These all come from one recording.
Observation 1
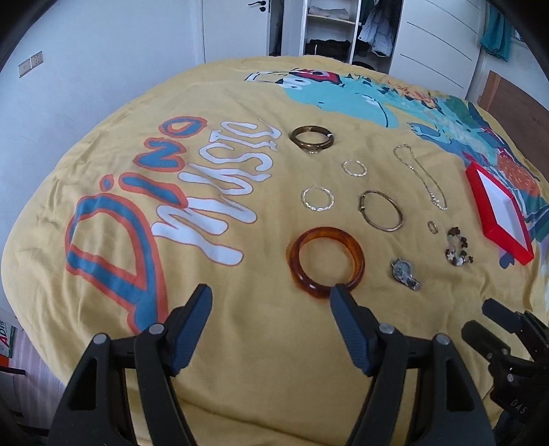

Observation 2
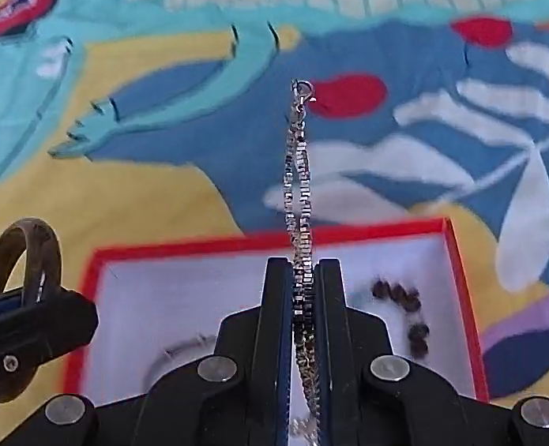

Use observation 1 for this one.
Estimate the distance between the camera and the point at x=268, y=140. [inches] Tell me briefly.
It's roughly 12.5 inches from the lens.
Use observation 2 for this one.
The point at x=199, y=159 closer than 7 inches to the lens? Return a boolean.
false
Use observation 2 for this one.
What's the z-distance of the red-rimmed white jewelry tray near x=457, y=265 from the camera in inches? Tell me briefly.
It's 9.2 inches away.
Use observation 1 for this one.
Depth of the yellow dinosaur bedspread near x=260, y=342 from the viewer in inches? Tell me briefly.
Somewhere near 6.0 inches.
